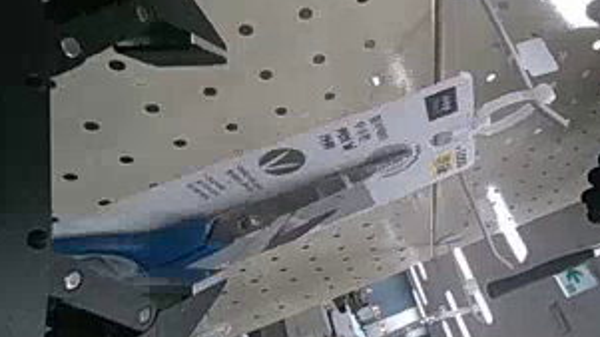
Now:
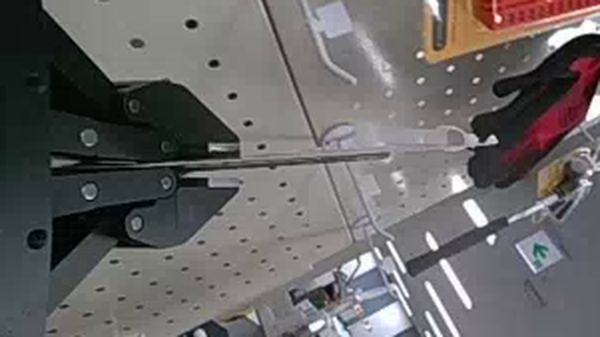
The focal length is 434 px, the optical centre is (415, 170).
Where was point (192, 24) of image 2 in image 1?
[371, 43]
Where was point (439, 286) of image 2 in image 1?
[460, 297]
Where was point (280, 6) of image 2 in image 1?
[451, 31]
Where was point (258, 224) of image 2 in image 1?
[358, 234]
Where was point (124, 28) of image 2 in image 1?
[315, 43]
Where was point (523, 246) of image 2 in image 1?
hidden
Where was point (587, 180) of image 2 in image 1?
out of view
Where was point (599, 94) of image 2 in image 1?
out of view
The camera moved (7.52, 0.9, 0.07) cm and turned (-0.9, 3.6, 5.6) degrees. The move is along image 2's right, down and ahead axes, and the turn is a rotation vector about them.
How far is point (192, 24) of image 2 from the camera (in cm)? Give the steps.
Same point in image 1: (371, 43)
Lens distortion: small
With the camera's turn undone = (371, 43) rotated by (0.9, -3.6, -5.6) degrees = (330, 41)
Shift in x = 330 - 192 = 138 px
Pixels from centre = 330 - 415 = -85 px
Depth = (focal length × move right - pixels from centre × move ahead) / shift = (434 × 7.52 - (-85) × 0.07) / 138 = (3263.68 - (-5.95)) / 138 = 3269.63 / 138 = 23.7 cm
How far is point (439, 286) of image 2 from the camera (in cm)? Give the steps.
Same point in image 1: (460, 297)
Lens distortion: small
With the camera's turn undone = (460, 297) rotated by (0.9, -3.6, -5.6) degrees = (444, 285)
Shift in x = 444 - 439 = 5 px, too small to triangulate
Estimated depth ≈ 493.2 cm
